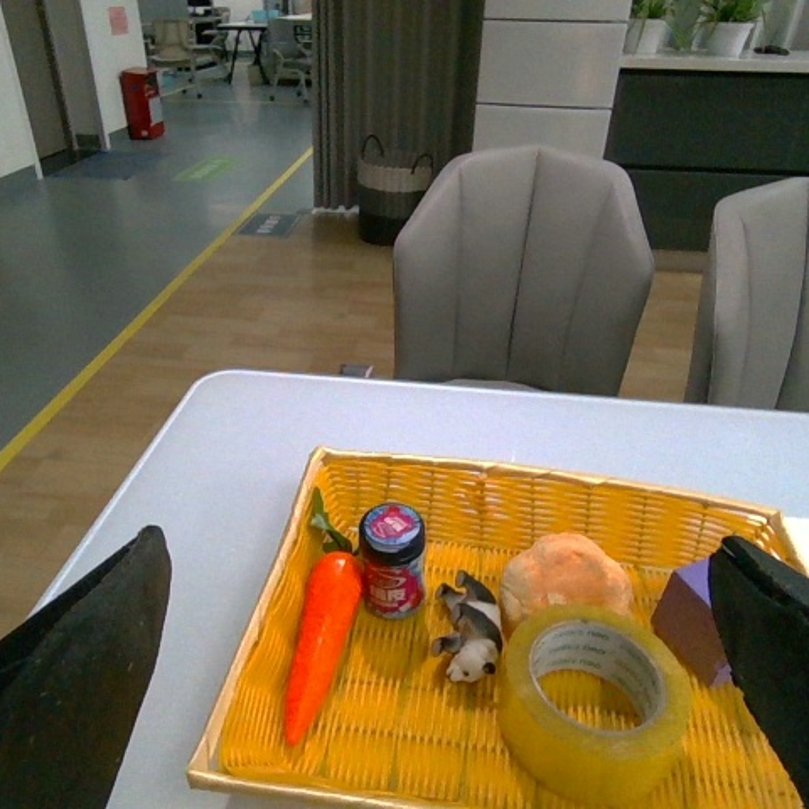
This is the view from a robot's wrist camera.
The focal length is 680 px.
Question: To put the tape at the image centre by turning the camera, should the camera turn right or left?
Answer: right

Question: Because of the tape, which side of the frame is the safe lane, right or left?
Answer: left

